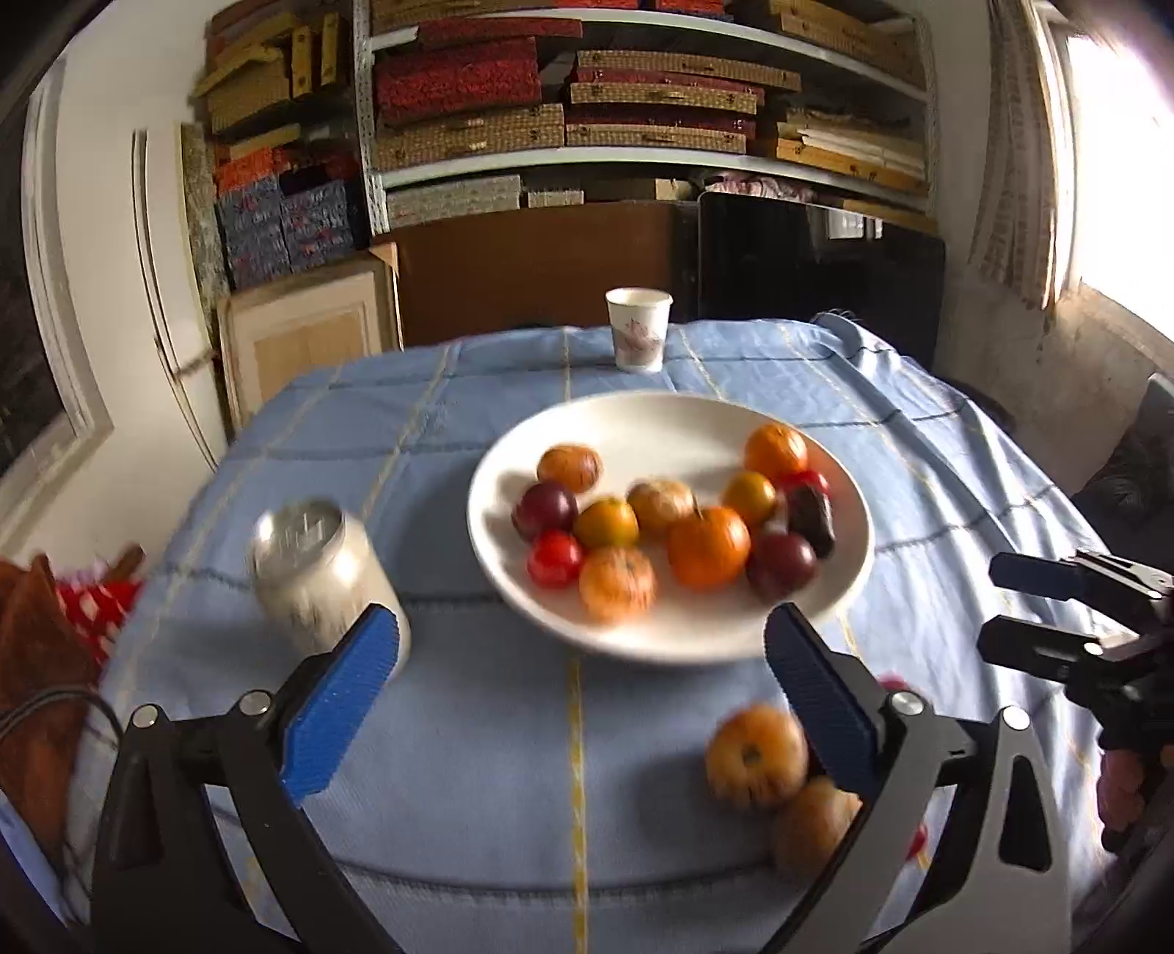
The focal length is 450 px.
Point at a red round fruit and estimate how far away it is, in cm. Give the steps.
Position in the image: (548, 505)
Edge pixels: (512, 517), (575, 500)
Span in pixels = √((575 − 512)² + (517 − 500)²) = 65 px
Physical span ≈ 3.9 cm
Depth = focal length × physical span ÷ span in pixels = 450 × 3.9 ÷ 65 = 27.0 cm
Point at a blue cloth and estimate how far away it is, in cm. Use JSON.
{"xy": [446, 813], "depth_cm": 15.6}
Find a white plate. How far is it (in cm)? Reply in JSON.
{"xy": [646, 435], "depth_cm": 36.9}
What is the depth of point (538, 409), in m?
0.439
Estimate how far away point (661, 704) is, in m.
0.200
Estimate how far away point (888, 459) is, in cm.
35.1
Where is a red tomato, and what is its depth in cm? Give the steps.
Position in the image: (556, 555)
Edge pixels: (546, 587), (564, 532)
Span in pixels = √((564 − 546)² + (587 − 532)²) = 58 px
Physical span ≈ 3.1 cm
Depth = focal length × physical span ÷ span in pixels = 450 × 3.1 ÷ 58 = 24.1 cm
